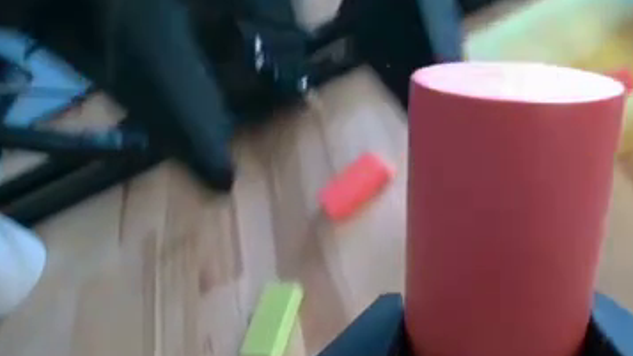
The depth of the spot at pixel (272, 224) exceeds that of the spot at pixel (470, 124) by 45.3 cm.
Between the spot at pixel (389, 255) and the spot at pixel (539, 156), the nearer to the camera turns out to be the spot at pixel (539, 156).
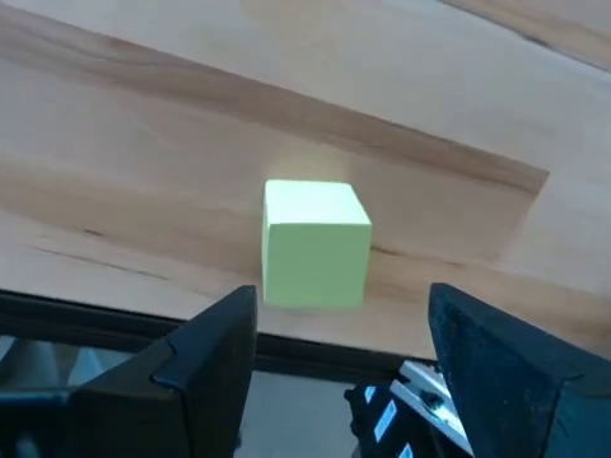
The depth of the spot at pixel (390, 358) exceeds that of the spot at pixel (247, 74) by 6.2 cm.
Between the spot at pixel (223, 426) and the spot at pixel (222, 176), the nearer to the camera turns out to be the spot at pixel (223, 426).
